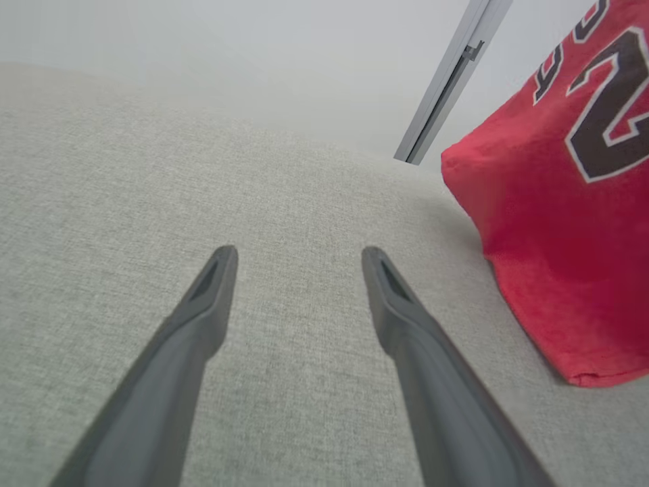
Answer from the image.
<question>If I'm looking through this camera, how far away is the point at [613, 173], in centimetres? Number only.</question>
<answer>18.1</answer>
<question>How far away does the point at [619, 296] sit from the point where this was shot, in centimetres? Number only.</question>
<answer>19.2</answer>
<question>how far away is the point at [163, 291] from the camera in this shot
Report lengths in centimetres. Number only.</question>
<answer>17.1</answer>
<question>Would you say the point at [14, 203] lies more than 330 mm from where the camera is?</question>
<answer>nope</answer>
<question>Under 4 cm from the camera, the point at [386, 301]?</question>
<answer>nope</answer>
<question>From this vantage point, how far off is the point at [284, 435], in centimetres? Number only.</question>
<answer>14.3</answer>
